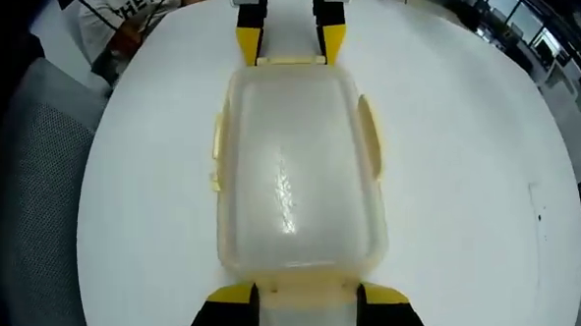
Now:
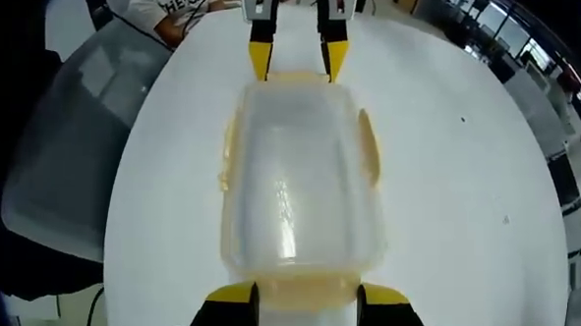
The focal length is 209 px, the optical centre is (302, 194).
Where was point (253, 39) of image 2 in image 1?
moved
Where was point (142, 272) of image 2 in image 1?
out of view
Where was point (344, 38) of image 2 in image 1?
moved
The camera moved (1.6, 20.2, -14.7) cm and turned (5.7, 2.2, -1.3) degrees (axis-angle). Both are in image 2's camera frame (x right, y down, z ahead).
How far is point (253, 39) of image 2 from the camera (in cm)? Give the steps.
Same point in image 1: it moved, so can't triangulate
Estimated depth ≈ 14.6 cm
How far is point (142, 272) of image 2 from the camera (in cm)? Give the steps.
Same point in image 1: out of view, so can't triangulate
Estimated depth ≈ 16.8 cm
